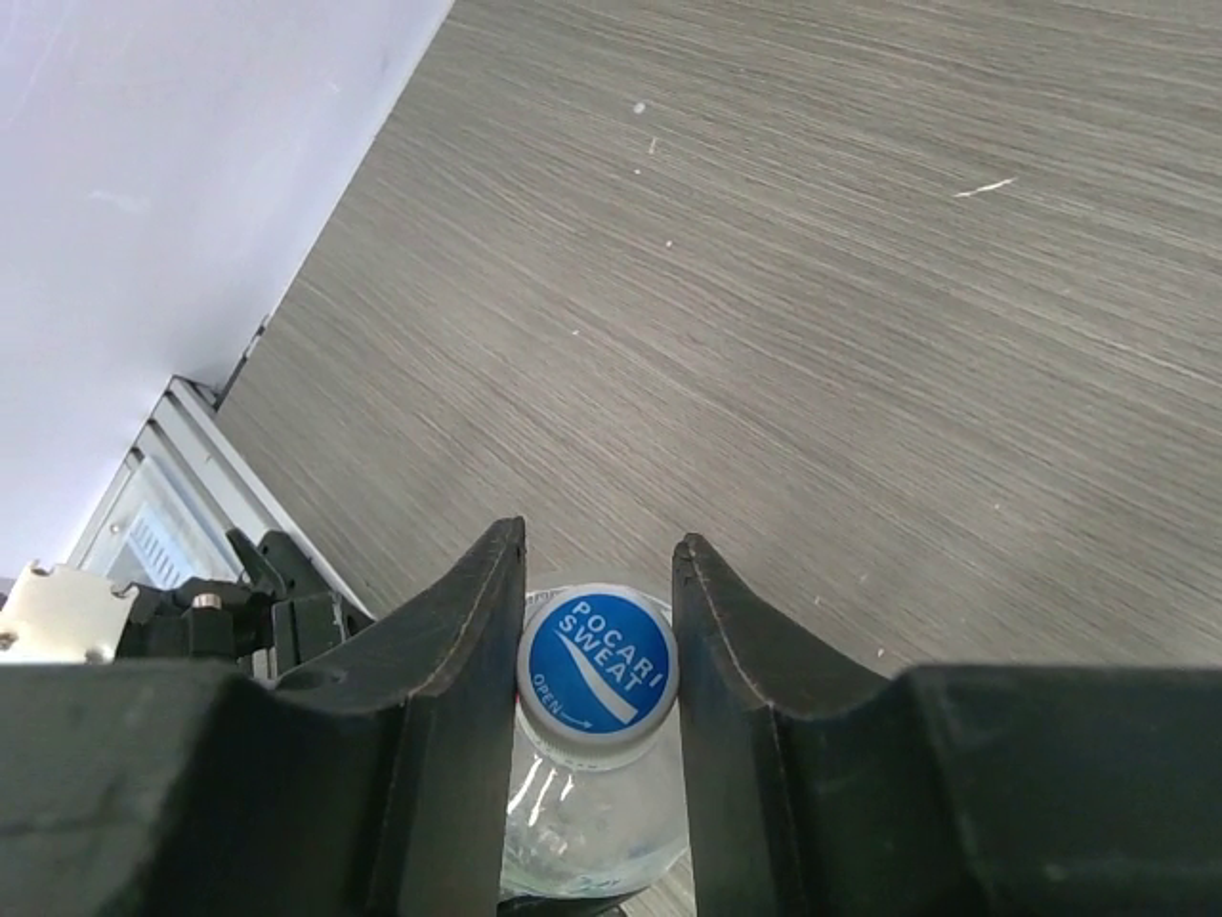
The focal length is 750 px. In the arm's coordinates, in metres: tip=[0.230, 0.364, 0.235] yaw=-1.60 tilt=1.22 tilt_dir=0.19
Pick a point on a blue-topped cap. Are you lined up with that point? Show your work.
Blue-topped cap: at (596, 654)
Spot straight below the gripper: (851, 621)
Gap right in the picture: about 0.009 m, ignoring height (the point only appears left of the landing spot because of the viewpoint)
Gap up in the picture: about -0.022 m
Picture right, in the arm's axes = (cos(yaw), sin(yaw)) = (cos(-1.60), sin(-1.60)) = (-0.029, -1.000)
Picture up, in the arm's axes = (-sin(yaw), cos(yaw)) = (1.000, -0.029)
Move = gap right * picture right + gap up * picture up = 0.009 * (-0.029, -1.000) + (-0.022) * (1.000, -0.029) = (-0.022, -0.008) m
Goal = tip + move = (0.230, 0.364) + (-0.022, -0.008) = (0.208, 0.356) m
Length of the move = sqrt((-0.022)^2 + (-0.008)^2) = 0.023 m
Lined up (within 0.02 m)? 0.023 >= 0.02, so no
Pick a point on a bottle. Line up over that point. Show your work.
Bottle: at (596, 812)
Spot straight below the gripper: (851, 621)
Gap right in the picture: about -0.009 m
Gap up in the picture: about -0.051 m
Picture right, in the arm's axes = (cos(yaw), sin(yaw)) = (cos(-1.60), sin(-1.60)) = (-0.029, -1.000)
Picture up, in the arm's axes = (-sin(yaw), cos(yaw)) = (1.000, -0.029)
Move = gap right * picture right + gap up * picture up = -0.009 * (-0.029, -1.000) + (-0.051) * (1.000, -0.029) = (-0.051, 0.010) m
Goal = tip + move = (0.230, 0.364) + (-0.051, 0.010) = (0.179, 0.374) m
Length of the move = sqrt((-0.051)^2 + 0.010^2) = 0.052 m
Lined up before moving (within 0.02 m)? 0.052 >= 0.02, so no
